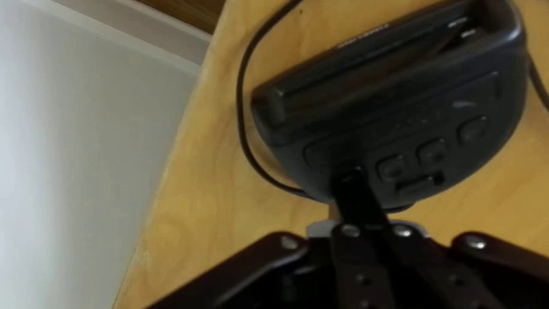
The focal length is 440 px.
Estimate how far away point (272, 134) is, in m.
0.166
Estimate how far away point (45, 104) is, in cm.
52.9
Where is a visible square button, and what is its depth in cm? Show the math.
Position in the image: (433, 151)
Endpoints: (418, 157), (447, 147)
Size in the image = sqrt((447 - 418)**2 + (157 - 147)**2) = 31 px
True size ~ 1.1 cm
Depth = focal length * true size / size in the image = 440 * 1.1 / 31 = 15.6 cm
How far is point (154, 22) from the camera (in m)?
0.888
